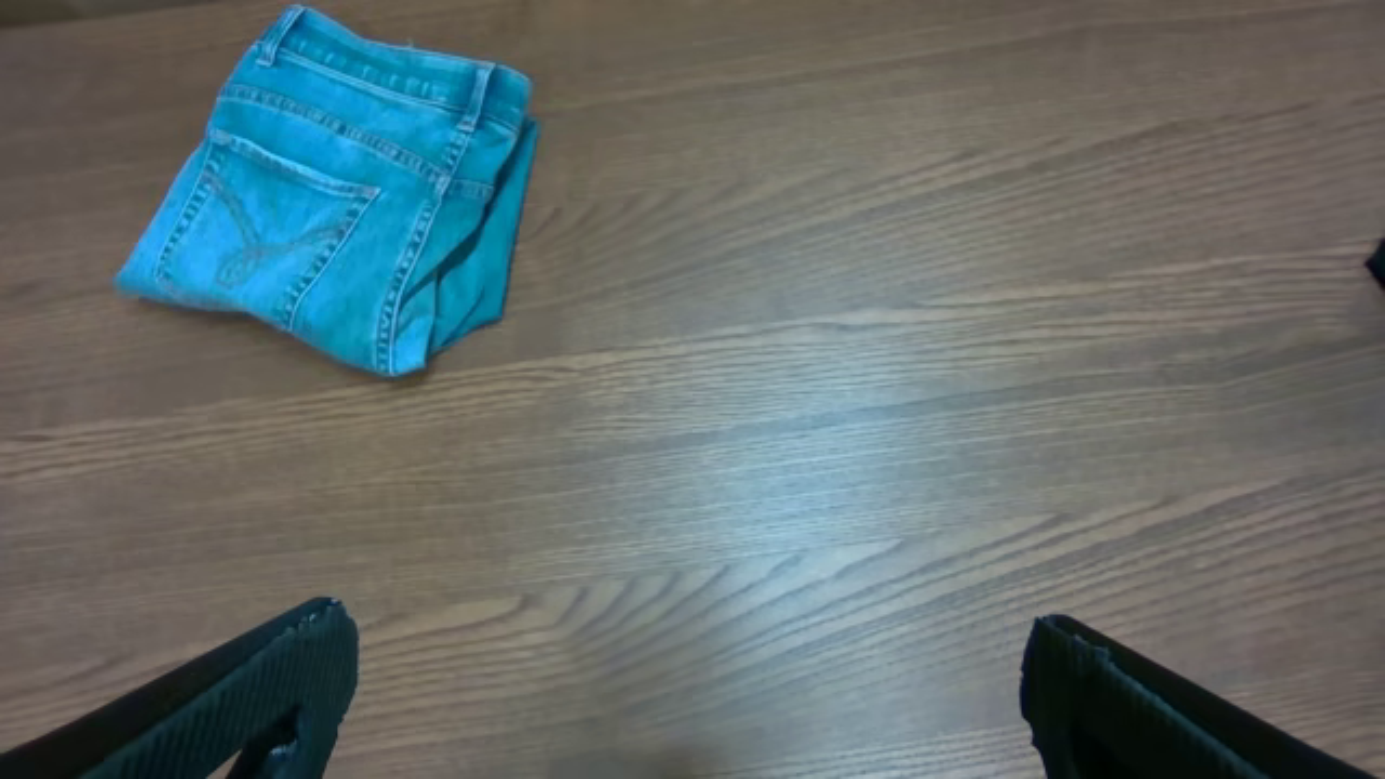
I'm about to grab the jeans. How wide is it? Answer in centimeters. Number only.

22.9

